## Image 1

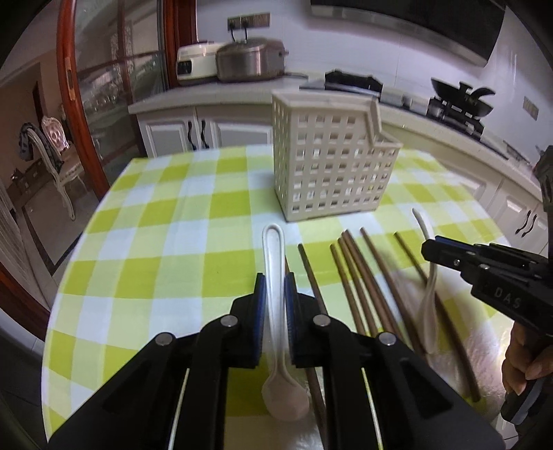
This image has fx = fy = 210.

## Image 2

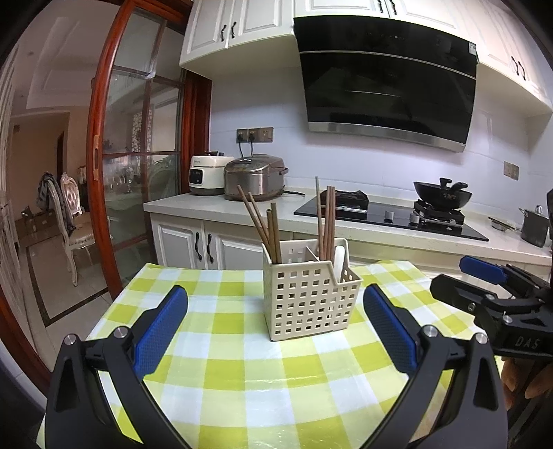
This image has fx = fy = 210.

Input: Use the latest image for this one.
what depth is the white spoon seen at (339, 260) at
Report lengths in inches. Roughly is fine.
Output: 14 in
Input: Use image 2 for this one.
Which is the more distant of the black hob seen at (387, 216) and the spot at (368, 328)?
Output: the black hob seen at (387, 216)
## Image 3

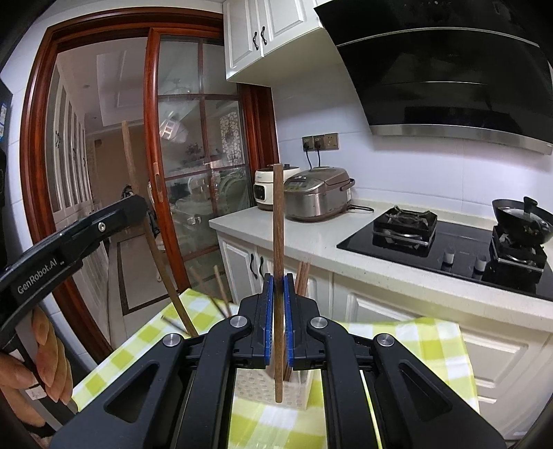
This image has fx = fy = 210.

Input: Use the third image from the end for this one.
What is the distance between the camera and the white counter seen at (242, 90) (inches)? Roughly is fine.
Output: 22 in
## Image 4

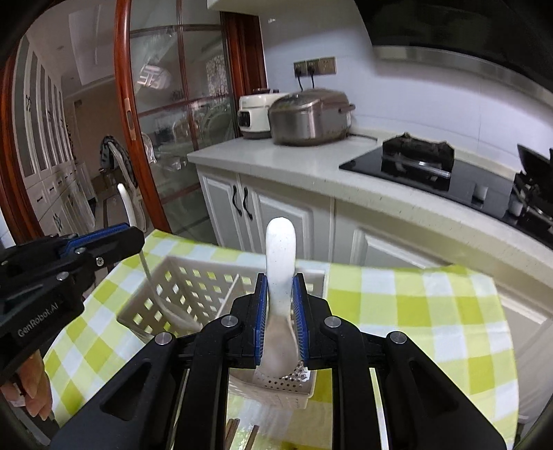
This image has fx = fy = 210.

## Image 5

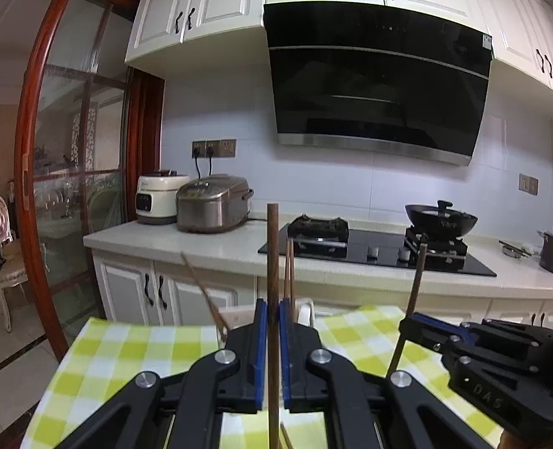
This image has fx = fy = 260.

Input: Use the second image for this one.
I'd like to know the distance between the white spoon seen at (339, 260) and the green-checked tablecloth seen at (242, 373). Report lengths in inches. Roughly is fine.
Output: 9 in
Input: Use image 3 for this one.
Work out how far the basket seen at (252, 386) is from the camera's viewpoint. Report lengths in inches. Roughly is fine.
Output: 10 in
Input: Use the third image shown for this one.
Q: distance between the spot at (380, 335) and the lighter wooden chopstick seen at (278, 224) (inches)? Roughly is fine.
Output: 3 in
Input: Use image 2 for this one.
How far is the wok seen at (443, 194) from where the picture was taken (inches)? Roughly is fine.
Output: 25 in
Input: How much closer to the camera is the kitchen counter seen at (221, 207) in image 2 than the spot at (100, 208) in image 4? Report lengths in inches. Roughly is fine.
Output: 83 in
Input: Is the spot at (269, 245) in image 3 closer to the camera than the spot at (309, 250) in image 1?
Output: no
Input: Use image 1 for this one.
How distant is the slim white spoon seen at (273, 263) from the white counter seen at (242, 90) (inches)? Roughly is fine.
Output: 24 in
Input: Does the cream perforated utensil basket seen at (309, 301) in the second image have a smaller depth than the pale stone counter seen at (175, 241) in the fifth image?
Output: yes
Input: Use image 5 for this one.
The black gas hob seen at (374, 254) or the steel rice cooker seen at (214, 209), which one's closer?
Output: the black gas hob
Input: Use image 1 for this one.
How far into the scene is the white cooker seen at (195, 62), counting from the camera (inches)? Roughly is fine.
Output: 28 in
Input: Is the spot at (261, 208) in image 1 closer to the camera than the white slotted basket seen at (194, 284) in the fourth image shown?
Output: no
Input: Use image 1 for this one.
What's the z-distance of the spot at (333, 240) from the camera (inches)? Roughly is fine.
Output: 10 in
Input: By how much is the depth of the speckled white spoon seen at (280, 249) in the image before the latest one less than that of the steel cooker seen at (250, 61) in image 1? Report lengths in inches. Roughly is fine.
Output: 20 in
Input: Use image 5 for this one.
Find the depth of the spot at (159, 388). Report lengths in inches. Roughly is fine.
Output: 2 in
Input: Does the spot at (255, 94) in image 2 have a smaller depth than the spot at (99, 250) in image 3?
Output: yes
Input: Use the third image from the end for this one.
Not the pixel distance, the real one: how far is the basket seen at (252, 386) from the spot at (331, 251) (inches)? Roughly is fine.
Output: 18 in
